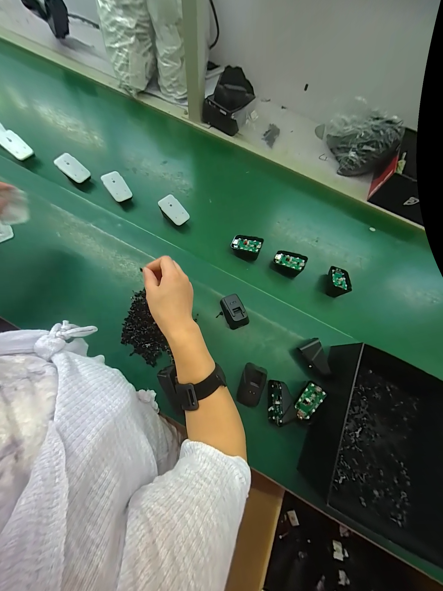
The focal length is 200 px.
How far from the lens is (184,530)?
0.499 feet

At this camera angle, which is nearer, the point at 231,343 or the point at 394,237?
the point at 231,343

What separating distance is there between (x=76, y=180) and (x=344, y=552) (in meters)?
1.056

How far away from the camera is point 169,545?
14.0 cm

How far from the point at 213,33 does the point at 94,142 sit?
620 millimetres

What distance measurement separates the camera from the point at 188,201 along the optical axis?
0.515m

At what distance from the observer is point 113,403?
20.5 centimetres

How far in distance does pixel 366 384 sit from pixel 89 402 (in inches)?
17.55

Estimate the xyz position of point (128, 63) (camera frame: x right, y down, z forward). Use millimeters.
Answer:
(-240, -596, 502)

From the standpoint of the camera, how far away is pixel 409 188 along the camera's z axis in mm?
468

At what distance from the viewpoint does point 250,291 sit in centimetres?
45.0

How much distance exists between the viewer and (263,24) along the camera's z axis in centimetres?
49.2

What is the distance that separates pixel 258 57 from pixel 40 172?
67.1cm

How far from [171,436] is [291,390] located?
0.232 m

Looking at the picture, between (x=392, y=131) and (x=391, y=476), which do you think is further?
(x=392, y=131)

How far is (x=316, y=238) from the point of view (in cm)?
48.9

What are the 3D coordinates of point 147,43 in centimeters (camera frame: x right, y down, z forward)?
(-18.9, -64.1, 49.6)

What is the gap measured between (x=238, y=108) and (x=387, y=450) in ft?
2.746

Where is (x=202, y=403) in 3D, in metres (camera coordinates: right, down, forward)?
(-0.025, 0.142, 0.257)

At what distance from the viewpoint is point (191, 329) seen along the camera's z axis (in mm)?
274

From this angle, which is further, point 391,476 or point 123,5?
point 123,5
